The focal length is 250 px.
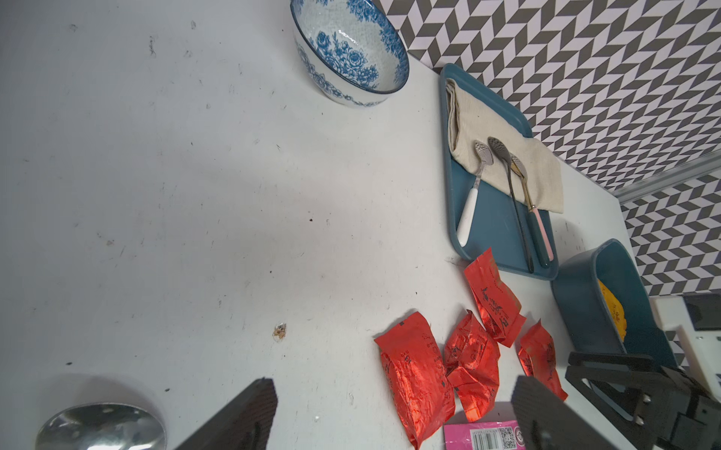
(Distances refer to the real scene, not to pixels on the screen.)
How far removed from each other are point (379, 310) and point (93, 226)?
218mm

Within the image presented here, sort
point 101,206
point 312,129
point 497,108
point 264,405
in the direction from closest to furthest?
1. point 264,405
2. point 101,206
3. point 312,129
4. point 497,108

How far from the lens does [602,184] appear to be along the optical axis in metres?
0.688

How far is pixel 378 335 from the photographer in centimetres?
23.8

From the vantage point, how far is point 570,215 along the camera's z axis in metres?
0.537

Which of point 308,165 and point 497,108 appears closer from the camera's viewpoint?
point 308,165

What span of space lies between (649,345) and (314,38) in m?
0.665

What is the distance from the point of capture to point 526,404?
82 mm

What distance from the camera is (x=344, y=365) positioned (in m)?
0.214

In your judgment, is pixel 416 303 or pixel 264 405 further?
pixel 416 303

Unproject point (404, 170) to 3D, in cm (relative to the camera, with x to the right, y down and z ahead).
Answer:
(4.1, -7.3, 31.8)

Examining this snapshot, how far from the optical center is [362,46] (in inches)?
12.19

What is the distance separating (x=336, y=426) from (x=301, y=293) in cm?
10.0

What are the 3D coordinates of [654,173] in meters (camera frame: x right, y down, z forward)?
(0.718, -0.145, 0.640)

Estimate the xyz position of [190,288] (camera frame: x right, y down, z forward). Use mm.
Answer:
(-128, 37, 177)

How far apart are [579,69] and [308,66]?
45.1cm

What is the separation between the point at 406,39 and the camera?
38.0cm

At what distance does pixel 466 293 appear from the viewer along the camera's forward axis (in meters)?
0.311

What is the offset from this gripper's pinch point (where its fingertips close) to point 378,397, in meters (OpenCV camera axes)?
(0.006, 0.085, 0.125)

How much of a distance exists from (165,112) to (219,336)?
17.2cm

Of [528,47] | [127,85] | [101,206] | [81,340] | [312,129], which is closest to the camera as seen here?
[81,340]

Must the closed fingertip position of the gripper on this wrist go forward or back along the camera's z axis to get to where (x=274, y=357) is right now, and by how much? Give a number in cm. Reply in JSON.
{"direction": "forward", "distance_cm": 9.5}

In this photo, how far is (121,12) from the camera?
0.679 ft

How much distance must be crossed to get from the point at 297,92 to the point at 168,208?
0.166 m

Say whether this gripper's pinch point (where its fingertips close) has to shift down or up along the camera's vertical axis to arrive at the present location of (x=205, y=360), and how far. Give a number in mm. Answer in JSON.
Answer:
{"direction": "down", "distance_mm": 30}

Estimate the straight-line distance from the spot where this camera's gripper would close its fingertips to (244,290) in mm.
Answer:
139

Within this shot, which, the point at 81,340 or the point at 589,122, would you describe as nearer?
the point at 81,340
